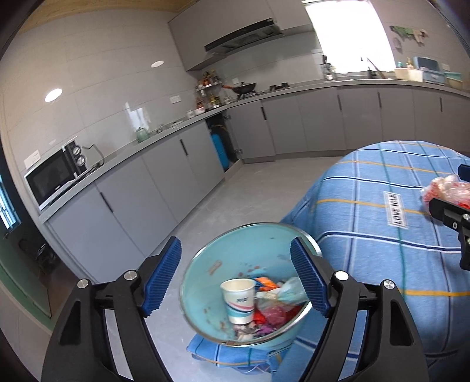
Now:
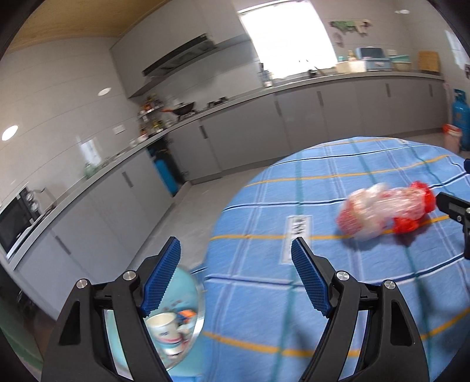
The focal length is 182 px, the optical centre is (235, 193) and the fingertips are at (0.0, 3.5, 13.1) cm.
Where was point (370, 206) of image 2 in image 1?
[447, 189]
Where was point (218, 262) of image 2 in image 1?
[336, 221]
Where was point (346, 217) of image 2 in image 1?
[431, 196]
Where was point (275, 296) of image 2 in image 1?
[391, 249]
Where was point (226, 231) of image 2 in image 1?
[334, 196]
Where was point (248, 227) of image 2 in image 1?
[354, 195]
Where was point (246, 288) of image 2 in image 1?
[367, 242]
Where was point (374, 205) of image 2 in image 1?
[449, 190]
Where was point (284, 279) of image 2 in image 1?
[393, 237]
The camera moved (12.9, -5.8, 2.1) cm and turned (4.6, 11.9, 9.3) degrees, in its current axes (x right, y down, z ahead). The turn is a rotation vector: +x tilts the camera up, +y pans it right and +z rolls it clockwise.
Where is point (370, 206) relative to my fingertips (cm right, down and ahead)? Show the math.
Same point in image 1: (447, 189)
Lens distortion: too large to triangulate
Estimated depth: about 16.6 cm
Right of the camera: about 15.5 cm
Down from the camera: about 1.5 cm
Offset = (right, down, depth) - fingertips = (15.5, 1.5, 16.6) - (0.0, 3.5, 13.1) = (15.5, -2.0, 3.5) cm
Between the fingers? no
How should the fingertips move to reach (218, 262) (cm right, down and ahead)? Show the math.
Same point in image 1: (336, 221)
Lens distortion: too large to triangulate
Estimated depth: about 24.6 cm
Right of the camera: about -2.3 cm
Down from the camera: about 10.0 cm
Offset = (right, down, depth) - fingertips = (-2.3, 10.0, 24.6) - (0.0, 3.5, 13.1) = (-2.3, 6.5, 11.5) cm
Between the fingers? no
